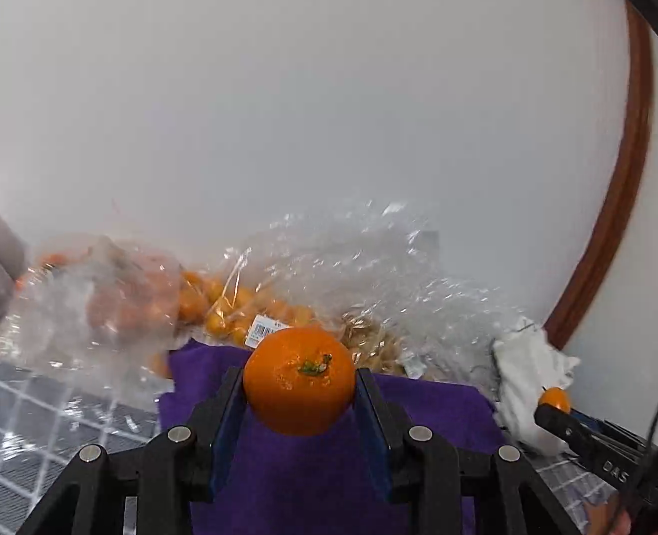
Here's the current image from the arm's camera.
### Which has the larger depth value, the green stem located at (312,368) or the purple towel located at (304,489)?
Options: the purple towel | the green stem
the purple towel

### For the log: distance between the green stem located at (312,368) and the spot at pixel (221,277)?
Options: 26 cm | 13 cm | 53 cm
26 cm

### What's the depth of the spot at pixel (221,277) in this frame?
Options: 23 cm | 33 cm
33 cm

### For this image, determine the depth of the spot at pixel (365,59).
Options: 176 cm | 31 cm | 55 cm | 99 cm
31 cm

